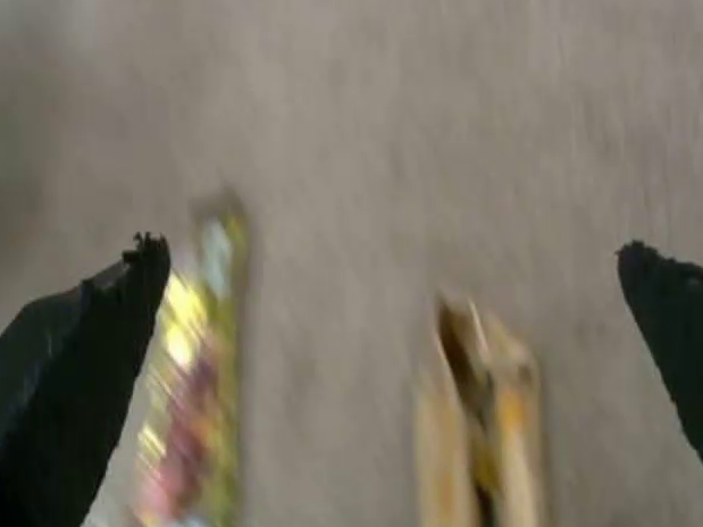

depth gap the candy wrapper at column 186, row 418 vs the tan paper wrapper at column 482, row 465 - 7.8 cm
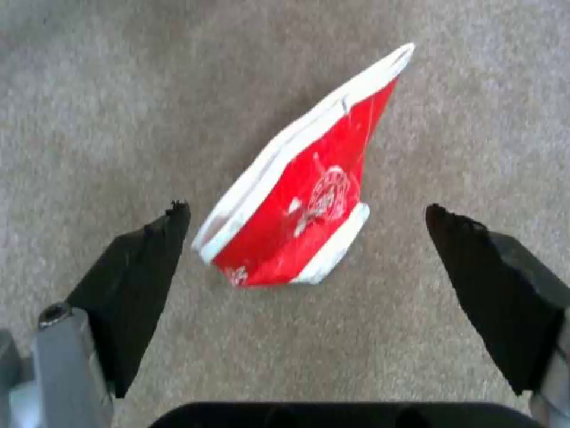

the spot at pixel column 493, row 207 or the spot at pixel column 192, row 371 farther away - the spot at pixel column 493, row 207
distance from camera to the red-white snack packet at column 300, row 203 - 18.3 cm
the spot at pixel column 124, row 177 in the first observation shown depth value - 44.5 cm
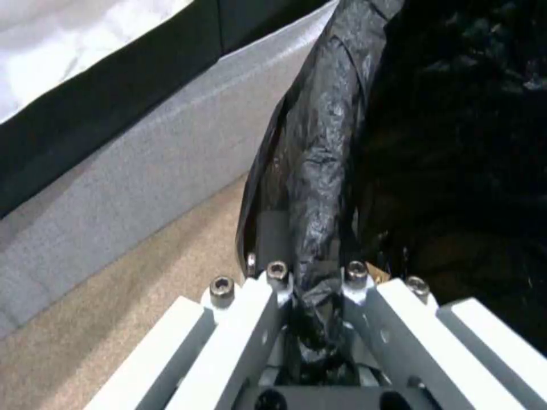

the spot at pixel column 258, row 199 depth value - 14.2 cm
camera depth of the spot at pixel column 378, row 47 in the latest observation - 12.1 cm
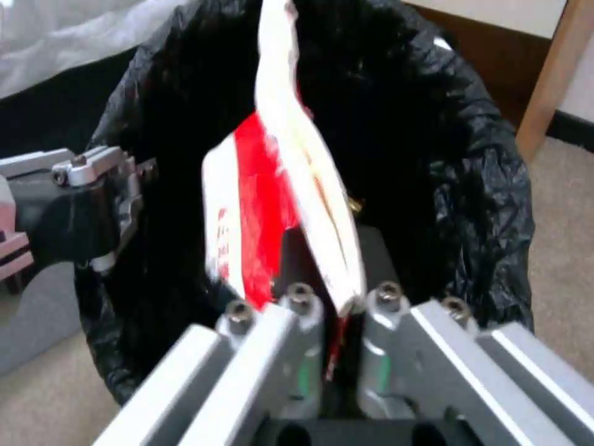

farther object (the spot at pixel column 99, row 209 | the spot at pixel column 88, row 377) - the spot at pixel column 88, row 377
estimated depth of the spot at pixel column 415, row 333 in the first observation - 34.0 cm
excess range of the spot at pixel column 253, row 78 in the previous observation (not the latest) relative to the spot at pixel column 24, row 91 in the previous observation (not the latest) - 23.7 cm
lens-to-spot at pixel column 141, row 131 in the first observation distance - 45.2 cm
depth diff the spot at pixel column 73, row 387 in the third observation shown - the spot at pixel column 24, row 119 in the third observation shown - 14.3 cm
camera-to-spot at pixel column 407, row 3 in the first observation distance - 40.1 cm
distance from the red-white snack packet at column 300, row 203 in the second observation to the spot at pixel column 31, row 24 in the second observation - 25.6 cm
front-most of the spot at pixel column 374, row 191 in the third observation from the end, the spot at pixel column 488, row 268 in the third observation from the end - the spot at pixel column 488, row 268 in the third observation from the end
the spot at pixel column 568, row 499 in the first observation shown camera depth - 29.4 cm
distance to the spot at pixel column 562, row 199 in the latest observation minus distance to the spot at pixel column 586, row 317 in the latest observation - 14.8 cm
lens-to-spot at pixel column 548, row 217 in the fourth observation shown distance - 62.6 cm
